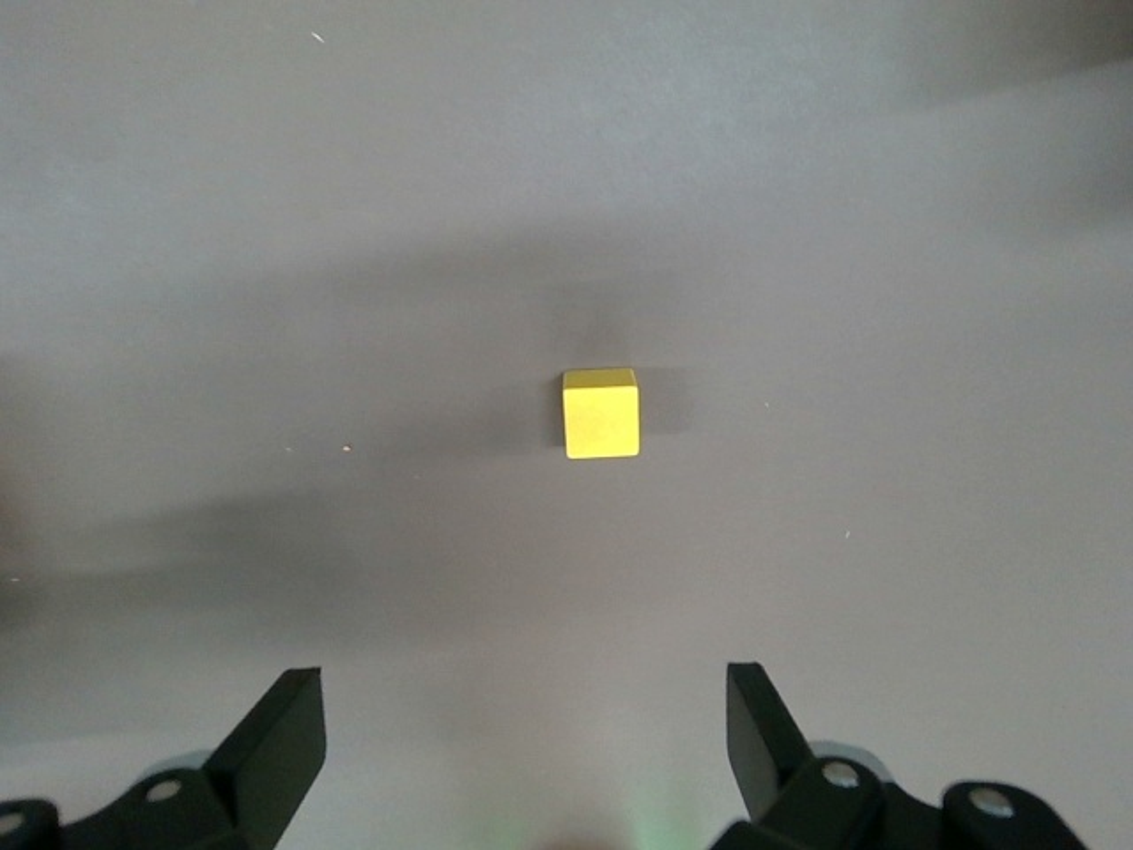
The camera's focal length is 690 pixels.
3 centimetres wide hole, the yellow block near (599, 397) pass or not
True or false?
False

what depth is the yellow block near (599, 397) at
About 17.8 inches.

